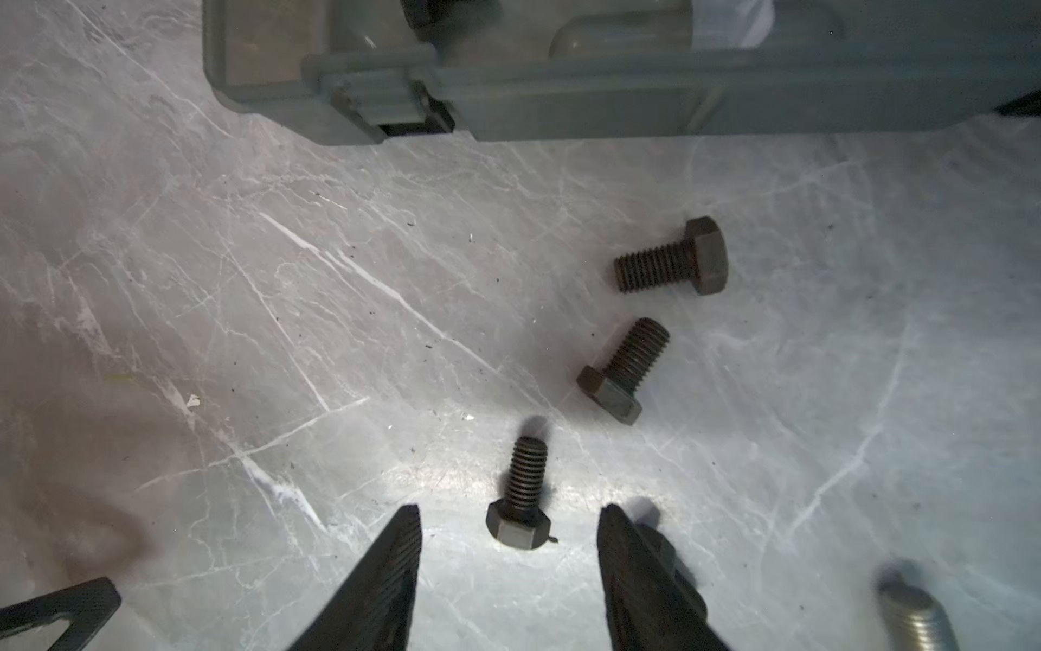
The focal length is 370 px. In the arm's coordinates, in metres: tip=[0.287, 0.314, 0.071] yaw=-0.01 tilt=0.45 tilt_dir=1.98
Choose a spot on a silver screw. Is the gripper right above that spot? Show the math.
Silver screw: pixel (912, 614)
Spot straight below the gripper: (527, 451)
Error right in the picture ~ 0.129 m
Error up in the picture ~ -0.044 m
Picture right, in the arm's axes = (cos(yaw), sin(yaw)) = (cos(-0.01), sin(-0.01)) = (1.000, -0.010)
Picture up, in the arm's axes = (-sin(yaw), cos(yaw)) = (0.010, 1.000)
Move = error right * picture right + error up * picture up = 0.129 * (1.000, -0.010) + (-0.044) * (0.010, 1.000) = (0.129, -0.045) m
Target = tip + move = (0.287, 0.314) + (0.129, -0.045) = (0.416, 0.269) m
Distance to move = sqrt(0.129**2 + (-0.045)**2) = 0.137 m
Lined up (within 0.02 m)? 0.137 >= 0.02, so no
